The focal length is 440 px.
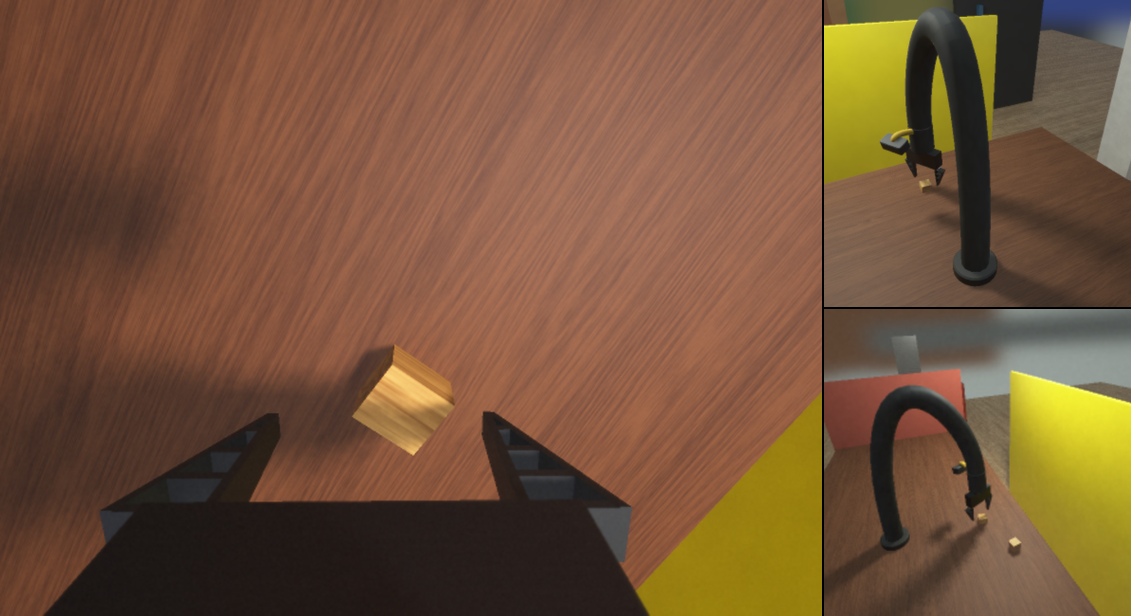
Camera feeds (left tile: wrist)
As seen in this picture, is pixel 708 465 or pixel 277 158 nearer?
pixel 277 158

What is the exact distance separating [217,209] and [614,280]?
154 mm

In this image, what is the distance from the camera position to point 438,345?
0.587 ft

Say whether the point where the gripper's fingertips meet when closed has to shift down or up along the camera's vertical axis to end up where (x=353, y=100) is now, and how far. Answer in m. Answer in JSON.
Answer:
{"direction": "up", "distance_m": 0.113}

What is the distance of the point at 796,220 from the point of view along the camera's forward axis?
16.4 centimetres

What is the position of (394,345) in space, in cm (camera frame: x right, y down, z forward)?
(-0.7, 1.5, 17.9)

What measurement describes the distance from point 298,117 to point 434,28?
55 mm

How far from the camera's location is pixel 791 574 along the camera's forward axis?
46.4 cm

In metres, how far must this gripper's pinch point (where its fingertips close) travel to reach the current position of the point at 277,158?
0.102

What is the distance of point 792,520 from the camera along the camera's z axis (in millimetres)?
486

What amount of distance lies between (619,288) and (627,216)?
0.093 ft

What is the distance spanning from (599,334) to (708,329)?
4.4 centimetres

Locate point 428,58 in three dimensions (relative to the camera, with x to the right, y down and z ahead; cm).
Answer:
(0.6, -8.5, 14.9)

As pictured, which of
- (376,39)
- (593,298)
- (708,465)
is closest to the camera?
(376,39)

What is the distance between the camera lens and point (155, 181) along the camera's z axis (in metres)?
0.161

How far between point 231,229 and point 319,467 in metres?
0.108

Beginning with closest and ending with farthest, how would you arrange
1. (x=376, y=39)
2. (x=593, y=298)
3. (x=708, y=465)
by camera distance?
1. (x=376, y=39)
2. (x=593, y=298)
3. (x=708, y=465)

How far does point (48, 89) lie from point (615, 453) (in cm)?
26.2

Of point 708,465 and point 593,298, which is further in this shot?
point 708,465

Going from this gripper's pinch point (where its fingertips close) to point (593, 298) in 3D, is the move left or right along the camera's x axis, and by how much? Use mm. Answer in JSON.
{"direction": "right", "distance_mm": 83}

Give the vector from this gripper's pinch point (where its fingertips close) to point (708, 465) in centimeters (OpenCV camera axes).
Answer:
(14.3, 3.0, 4.3)

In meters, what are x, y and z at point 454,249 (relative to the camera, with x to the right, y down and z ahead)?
(0.017, -0.023, 0.168)

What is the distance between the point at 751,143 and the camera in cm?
15.7

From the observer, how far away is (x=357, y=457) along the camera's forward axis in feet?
0.638

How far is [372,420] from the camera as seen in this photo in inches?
6.53

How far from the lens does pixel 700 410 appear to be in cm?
18.7
